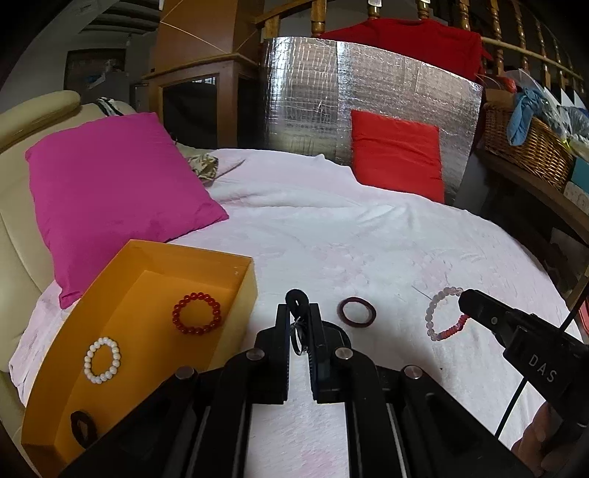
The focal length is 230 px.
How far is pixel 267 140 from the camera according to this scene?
96.9cm

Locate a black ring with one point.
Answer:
(297, 299)

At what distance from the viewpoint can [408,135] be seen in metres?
0.761

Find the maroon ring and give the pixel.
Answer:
(357, 311)

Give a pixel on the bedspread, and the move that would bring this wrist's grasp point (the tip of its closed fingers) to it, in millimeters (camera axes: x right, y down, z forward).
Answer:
(368, 239), offset (144, -61, 290)

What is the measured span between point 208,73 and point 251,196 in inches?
22.72

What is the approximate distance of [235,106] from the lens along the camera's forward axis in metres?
0.708

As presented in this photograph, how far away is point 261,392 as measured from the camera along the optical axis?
6.5 cm

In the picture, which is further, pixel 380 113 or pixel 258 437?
pixel 380 113

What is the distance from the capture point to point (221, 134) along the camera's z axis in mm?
772

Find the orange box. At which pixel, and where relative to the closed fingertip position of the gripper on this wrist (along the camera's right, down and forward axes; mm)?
[236,262], offset (-66, -24, 122)

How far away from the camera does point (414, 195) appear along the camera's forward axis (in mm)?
634

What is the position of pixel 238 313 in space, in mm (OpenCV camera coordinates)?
(-55, 59, 213)

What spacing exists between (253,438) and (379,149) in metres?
0.919

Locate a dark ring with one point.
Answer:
(84, 428)

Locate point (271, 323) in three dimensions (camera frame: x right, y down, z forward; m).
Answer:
(-0.026, 0.083, 0.258)

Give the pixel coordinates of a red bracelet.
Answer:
(197,313)

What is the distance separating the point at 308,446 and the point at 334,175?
602 millimetres

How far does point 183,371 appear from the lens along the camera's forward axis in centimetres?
6.4

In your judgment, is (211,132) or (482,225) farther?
(211,132)

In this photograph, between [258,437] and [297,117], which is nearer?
[258,437]

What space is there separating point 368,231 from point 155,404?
0.452m

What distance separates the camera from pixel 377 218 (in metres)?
0.504
